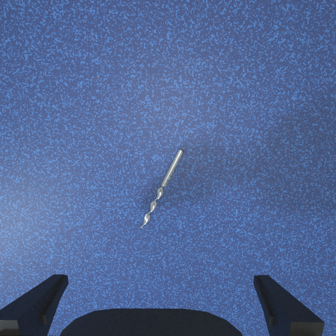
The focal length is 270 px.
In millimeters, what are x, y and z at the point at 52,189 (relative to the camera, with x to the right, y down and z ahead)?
(-79, 15, 189)

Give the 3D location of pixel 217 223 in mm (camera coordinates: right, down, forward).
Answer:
(35, 39, 194)

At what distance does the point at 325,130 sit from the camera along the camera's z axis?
176 mm

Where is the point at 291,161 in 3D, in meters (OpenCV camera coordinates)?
(0.082, -0.004, 0.182)

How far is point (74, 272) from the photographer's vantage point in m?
0.206

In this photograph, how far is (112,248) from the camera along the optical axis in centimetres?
20.0

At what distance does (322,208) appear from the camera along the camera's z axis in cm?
19.0

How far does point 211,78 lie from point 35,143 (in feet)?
0.397

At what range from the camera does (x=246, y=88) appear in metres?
0.170

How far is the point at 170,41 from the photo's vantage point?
0.539 ft

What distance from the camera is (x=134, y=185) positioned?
0.616ft

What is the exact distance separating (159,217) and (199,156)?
5.1 centimetres

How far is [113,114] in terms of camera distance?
0.577 feet

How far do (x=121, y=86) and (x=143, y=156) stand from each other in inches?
1.82

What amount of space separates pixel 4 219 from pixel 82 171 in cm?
6.8

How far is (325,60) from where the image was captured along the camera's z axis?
0.543 ft
